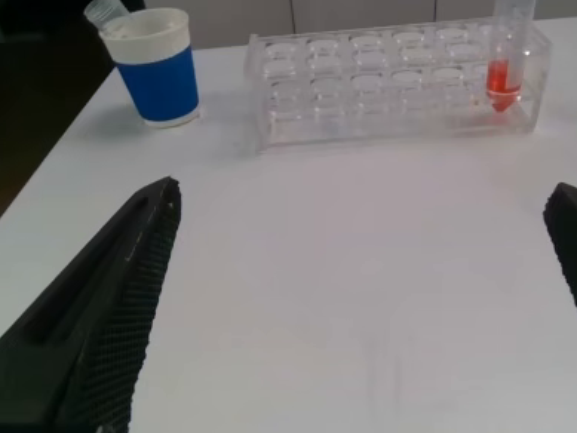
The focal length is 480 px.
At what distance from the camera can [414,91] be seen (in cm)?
38.4

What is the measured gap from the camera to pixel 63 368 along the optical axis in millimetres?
72

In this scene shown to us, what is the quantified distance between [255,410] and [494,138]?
0.290 metres

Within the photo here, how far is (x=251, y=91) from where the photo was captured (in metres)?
0.388

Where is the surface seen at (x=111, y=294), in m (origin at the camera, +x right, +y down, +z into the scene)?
(-0.030, 0.013, 0.085)

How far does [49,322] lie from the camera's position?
81 mm

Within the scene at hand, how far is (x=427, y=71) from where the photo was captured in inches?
14.73

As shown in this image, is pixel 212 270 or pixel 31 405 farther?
pixel 212 270

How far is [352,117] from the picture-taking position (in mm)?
401

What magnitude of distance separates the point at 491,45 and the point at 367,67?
102 mm

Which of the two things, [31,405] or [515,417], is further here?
[515,417]

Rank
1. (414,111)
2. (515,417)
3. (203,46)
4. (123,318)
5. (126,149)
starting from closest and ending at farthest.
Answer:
(123,318) < (515,417) < (414,111) < (126,149) < (203,46)

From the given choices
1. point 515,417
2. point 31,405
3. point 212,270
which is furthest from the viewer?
point 212,270

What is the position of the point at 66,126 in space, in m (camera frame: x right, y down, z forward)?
(-0.983, -0.398, 2.181)

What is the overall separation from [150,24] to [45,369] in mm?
450

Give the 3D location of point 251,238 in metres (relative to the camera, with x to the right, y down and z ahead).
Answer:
(-0.025, 0.015, 0.339)

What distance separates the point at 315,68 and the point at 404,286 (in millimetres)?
192

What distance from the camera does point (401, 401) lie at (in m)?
0.235

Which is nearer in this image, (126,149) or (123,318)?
(123,318)

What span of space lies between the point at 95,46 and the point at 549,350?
10.109 ft

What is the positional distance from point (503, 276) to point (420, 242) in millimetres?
56

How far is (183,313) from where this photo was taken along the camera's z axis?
0.973 ft

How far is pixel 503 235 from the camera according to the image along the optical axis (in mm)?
309
